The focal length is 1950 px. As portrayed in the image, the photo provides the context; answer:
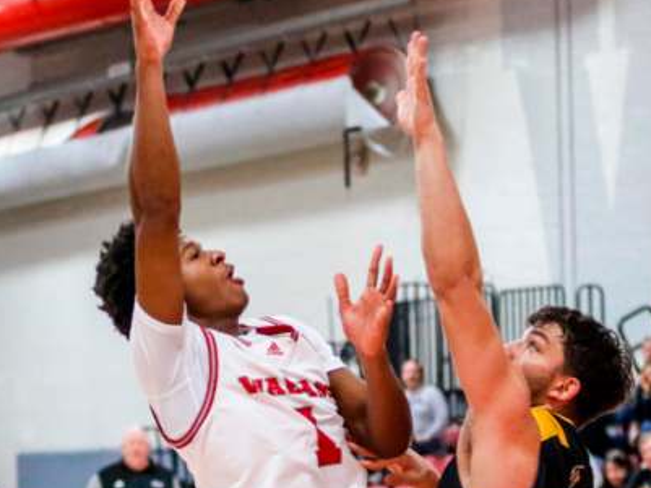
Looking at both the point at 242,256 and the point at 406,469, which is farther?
the point at 242,256

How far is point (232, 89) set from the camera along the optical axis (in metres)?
20.9

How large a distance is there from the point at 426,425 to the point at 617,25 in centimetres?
424

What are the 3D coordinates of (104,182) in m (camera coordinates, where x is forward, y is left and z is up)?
(22.33, 2.54, 0.71)

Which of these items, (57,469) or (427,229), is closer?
(427,229)

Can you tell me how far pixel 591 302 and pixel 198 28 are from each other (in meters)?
6.67

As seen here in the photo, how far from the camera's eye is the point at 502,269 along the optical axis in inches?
751

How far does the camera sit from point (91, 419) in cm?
2353

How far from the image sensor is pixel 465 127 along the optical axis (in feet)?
63.8

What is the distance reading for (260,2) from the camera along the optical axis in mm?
21873

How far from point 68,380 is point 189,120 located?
4.48m

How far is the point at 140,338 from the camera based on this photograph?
16.8ft

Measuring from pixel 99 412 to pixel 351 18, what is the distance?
6.17 meters

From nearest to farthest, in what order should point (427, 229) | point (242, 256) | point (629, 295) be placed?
point (427, 229) < point (629, 295) < point (242, 256)

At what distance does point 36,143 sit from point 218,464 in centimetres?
1851

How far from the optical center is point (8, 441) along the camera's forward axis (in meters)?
24.7

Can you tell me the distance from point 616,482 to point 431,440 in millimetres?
2496

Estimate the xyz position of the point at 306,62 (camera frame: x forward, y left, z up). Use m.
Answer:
(20.97, 0.21, 1.96)

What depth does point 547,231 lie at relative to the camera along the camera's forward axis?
735 inches

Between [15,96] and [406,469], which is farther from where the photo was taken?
[15,96]

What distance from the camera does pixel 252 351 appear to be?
17.7 ft

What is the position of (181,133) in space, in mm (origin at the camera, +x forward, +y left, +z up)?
(21041, 1562, 1194)

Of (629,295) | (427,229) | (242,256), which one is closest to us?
(427,229)
